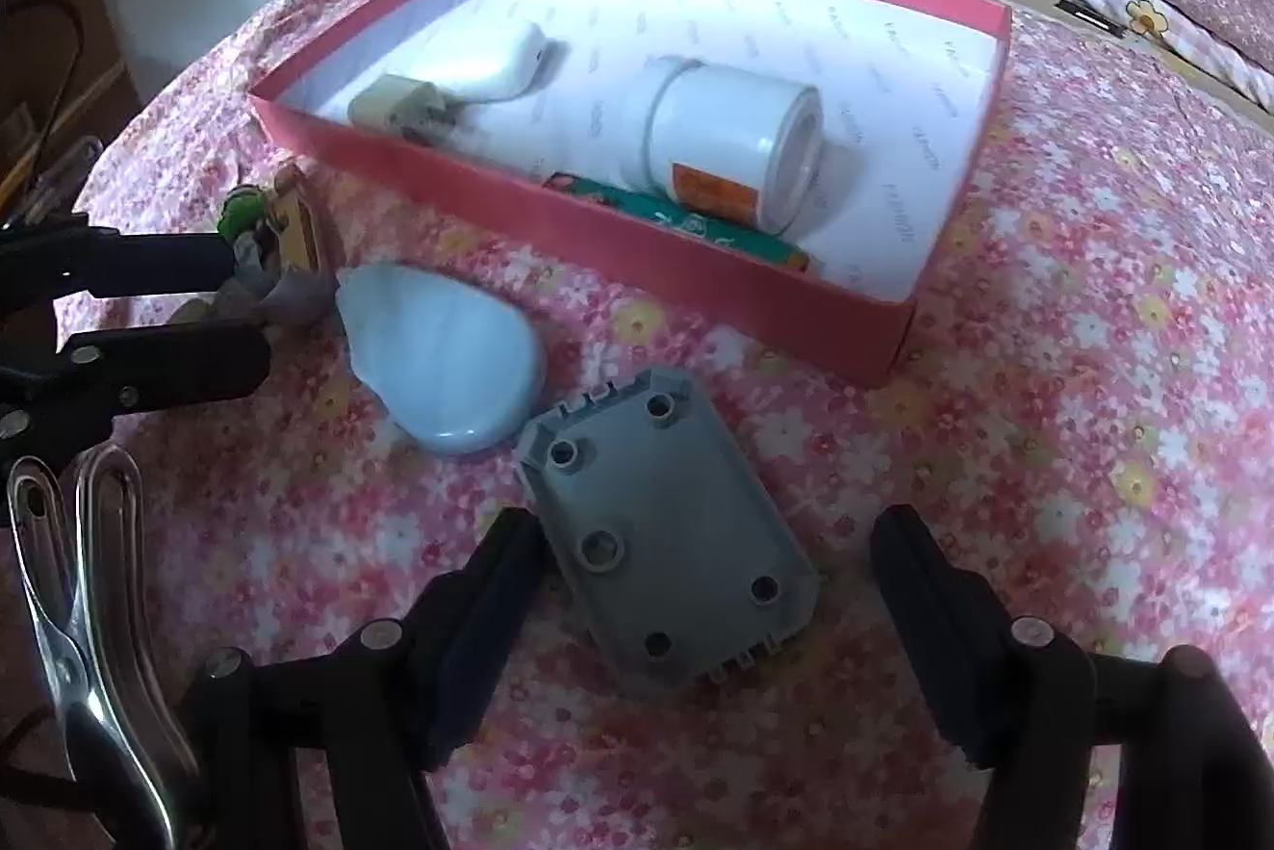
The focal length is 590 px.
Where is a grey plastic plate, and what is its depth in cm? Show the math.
Position in the image: (686, 572)
Opposite edges: (567, 582), (757, 477)
Apparent size = sqrt((757 - 567)^2 + (582 - 477)^2) = 217 px
True size: about 4.5 cm
Distance from the camera = focal length * true size / apparent size = 590 * 4.5 / 217 = 12.2 cm
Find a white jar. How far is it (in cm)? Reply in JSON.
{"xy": [728, 141], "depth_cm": 12.9}
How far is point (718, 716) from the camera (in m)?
0.10
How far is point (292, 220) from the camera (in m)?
0.16
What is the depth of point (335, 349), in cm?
14.8
